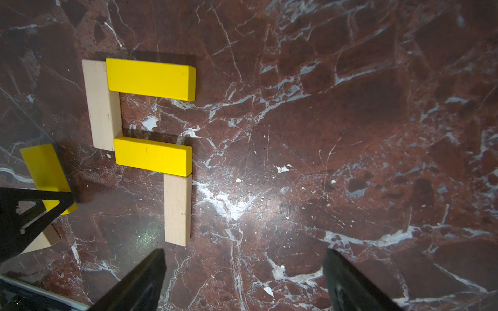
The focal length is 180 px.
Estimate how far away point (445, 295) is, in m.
0.187
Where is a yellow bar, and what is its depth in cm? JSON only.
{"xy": [39, 156], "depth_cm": 22.2}
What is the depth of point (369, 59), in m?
0.147
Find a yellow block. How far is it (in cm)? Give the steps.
Position in the image: (135, 77)
Edge pixels: (107, 75), (195, 83)
Apparent span = sqrt((195 - 107)^2 + (83 - 75)^2) = 88 px
True span: about 9.3 cm
Depth = focal length * true span / apparent span = 180 * 9.3 / 88 = 19.0 cm
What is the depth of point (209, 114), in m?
0.186
